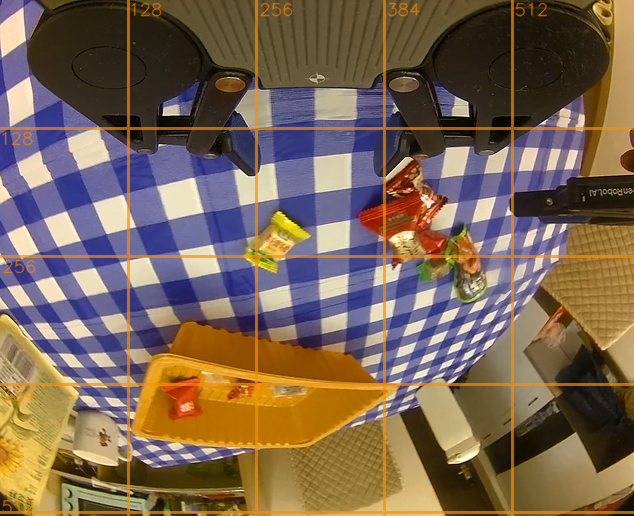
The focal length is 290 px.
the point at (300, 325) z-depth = 296 millimeters
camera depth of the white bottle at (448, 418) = 456 millimeters
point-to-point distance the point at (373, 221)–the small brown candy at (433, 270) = 103 millimeters
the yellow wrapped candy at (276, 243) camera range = 220 millimeters
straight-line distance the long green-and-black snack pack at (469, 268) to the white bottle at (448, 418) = 368 millimeters
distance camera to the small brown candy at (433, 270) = 286 millimeters
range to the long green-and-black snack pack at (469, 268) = 283 millimeters
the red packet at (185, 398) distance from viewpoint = 300 millimeters
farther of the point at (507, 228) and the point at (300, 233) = The point at (507, 228)
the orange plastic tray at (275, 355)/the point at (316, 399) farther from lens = The point at (316, 399)
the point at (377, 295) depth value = 303 millimeters
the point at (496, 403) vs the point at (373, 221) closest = The point at (373, 221)
